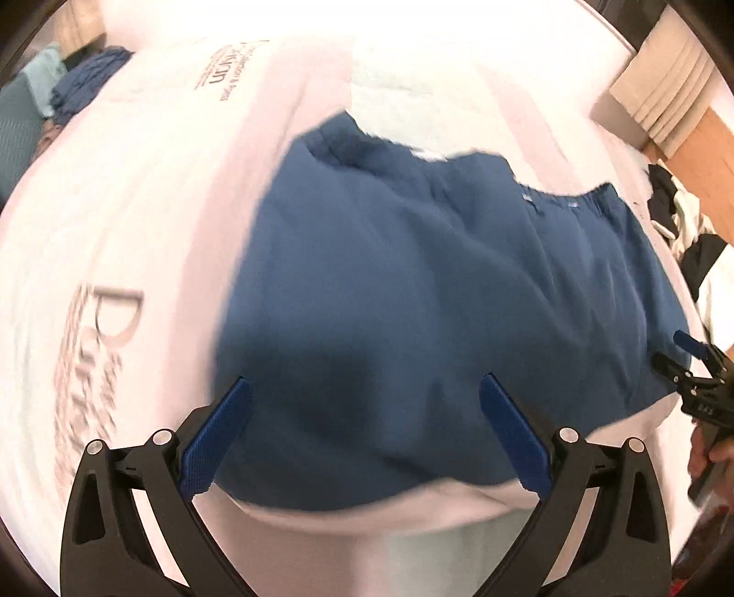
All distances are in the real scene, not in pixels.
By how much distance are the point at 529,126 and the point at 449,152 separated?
0.282 metres

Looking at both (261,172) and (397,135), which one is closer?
(261,172)

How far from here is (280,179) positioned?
21.2 centimetres

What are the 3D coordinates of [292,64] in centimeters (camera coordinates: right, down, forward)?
(-11.4, -38.1, 32.2)

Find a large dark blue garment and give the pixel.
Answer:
(435, 294)

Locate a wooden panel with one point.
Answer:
(708, 170)

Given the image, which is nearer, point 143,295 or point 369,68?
point 143,295

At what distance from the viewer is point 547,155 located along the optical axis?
0.366m

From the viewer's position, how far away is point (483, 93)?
40.4 centimetres

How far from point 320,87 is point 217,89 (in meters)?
0.153

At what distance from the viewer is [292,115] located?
27.4 cm

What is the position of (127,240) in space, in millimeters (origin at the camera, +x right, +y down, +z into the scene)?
(-197, -52, 171)

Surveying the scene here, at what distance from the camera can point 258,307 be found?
6.32 inches

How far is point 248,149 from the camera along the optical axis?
236 millimetres

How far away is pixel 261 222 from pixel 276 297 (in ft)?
0.217

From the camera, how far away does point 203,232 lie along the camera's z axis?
186mm

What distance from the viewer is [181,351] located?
14.7cm

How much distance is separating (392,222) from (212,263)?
0.427ft

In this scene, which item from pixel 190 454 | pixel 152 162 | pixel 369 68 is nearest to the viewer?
pixel 190 454

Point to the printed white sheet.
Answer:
(115, 256)
